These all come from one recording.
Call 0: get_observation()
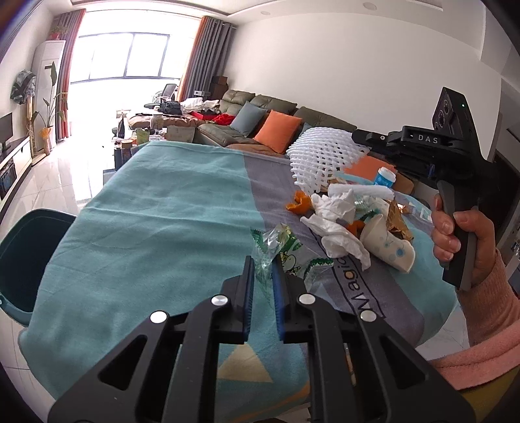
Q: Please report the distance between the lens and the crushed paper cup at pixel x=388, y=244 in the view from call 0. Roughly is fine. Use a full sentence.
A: The depth of the crushed paper cup at pixel x=388, y=244 in the view from call 0 is 0.22 meters.
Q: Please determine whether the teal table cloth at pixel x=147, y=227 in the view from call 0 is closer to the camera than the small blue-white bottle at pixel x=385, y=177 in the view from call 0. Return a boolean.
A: True
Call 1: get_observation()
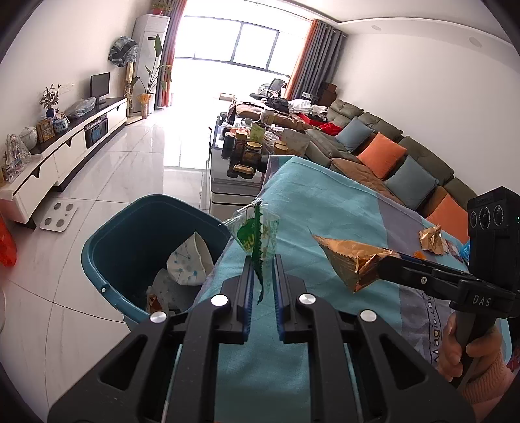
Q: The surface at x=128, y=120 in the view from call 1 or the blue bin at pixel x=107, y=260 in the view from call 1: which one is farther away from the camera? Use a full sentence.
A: Between the surface at x=128, y=120 in the view from call 1 and the blue bin at pixel x=107, y=260 in the view from call 1, the greater distance from the camera belongs to the surface at x=128, y=120 in the view from call 1.
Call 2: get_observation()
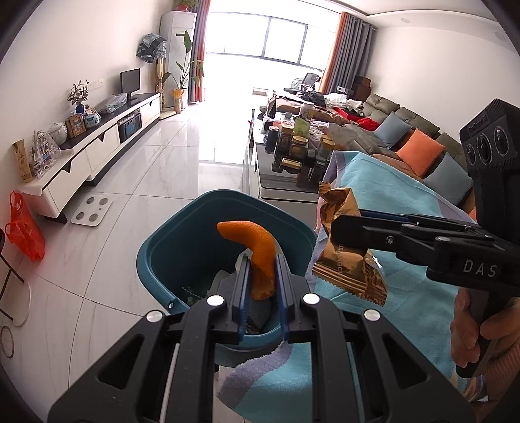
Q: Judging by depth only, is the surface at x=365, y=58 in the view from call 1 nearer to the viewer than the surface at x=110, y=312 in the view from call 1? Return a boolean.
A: False
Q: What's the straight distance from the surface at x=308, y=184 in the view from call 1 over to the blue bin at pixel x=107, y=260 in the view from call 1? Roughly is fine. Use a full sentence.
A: A straight line from the surface at x=308, y=184 in the view from call 1 to the blue bin at pixel x=107, y=260 in the view from call 1 would be 0.36 meters long.
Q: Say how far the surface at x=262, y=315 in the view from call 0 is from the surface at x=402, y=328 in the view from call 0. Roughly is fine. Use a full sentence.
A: The direct distance between the surface at x=262, y=315 in the view from call 0 and the surface at x=402, y=328 in the view from call 0 works out to 0.15 meters.
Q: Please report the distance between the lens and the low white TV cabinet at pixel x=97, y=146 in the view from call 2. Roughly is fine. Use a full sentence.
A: From the lens, the low white TV cabinet at pixel x=97, y=146 in the view from call 2 is about 1.09 meters away.
